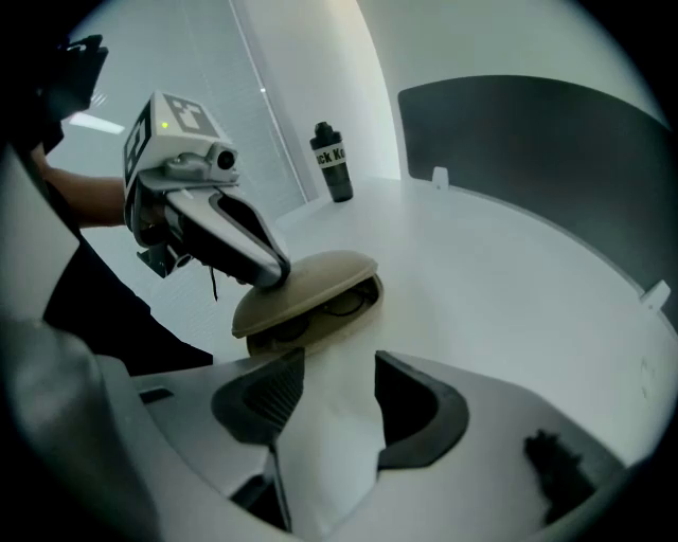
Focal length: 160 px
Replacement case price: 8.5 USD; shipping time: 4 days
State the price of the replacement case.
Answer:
8.5 USD
From where the camera stands, is the case near (x=306, y=288) or the spot at (x=444, y=172) closer?
Answer:
The case near (x=306, y=288).
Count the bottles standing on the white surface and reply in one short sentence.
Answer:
There is one bottle.
I'd like the distance from the camera to the spot at (x=408, y=250). A rough figure will do.
Answer:
0.23m.
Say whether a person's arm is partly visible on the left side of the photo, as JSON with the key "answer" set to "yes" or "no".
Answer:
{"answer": "yes"}
Determine whether the spot at (x=206, y=206) is located at a distance greater than 0.04m from the camera. (Y/N)
Answer:
Y.
For this image, determine the depth of the spot at (x=286, y=363). A rough figure will do.
Answer:
0.08m.
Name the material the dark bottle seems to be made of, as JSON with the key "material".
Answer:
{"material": "plastic"}
